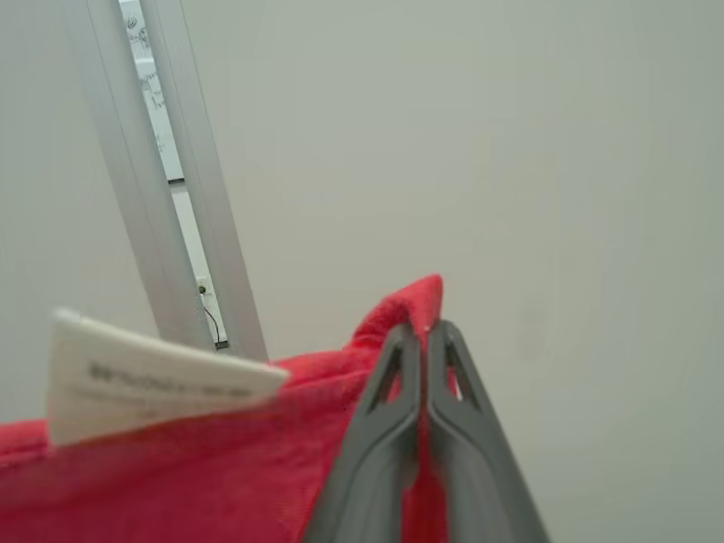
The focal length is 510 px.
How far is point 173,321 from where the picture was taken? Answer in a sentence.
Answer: Relative to the camera, point 173,321 sits at a depth of 17.7 inches.
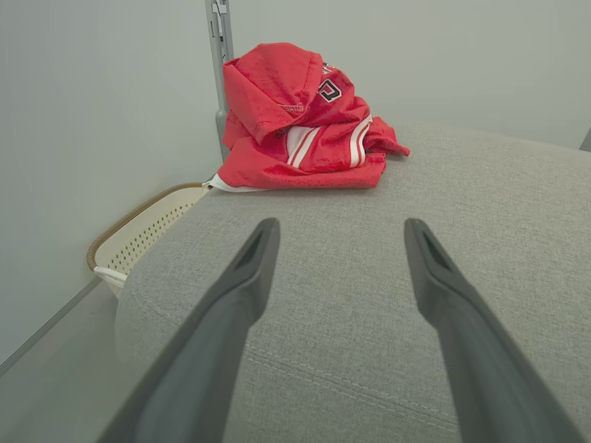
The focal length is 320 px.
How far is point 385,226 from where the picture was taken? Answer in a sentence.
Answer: Relative to the camera, point 385,226 sits at a depth of 11.8 inches.
